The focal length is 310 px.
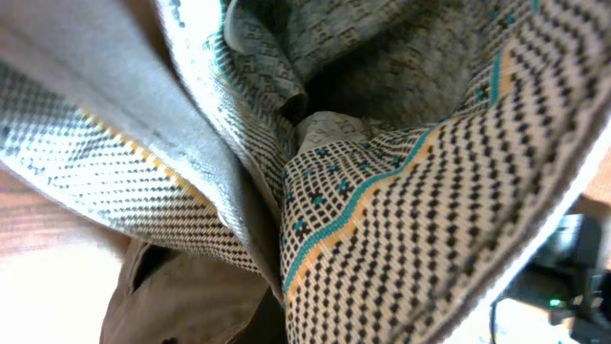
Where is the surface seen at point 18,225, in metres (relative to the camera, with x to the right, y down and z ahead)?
(-0.199, 0.037, 0.213)

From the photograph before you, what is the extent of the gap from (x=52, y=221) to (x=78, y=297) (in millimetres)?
69

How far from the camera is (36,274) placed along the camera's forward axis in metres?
0.23

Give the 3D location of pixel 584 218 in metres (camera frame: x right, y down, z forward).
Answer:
(0.244, 0.040, 0.269)

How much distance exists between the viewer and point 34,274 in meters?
0.23

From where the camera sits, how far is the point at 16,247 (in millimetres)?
215

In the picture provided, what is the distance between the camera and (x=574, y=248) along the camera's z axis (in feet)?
0.91

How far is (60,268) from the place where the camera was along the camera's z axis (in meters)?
0.23

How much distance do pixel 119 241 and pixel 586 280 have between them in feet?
1.33

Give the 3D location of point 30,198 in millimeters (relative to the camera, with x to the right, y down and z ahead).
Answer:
(-192, 18, 212)

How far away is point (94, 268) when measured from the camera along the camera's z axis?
0.816 feet

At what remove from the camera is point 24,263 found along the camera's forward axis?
8.66 inches

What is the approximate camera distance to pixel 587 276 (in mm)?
272

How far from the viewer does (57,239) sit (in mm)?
229
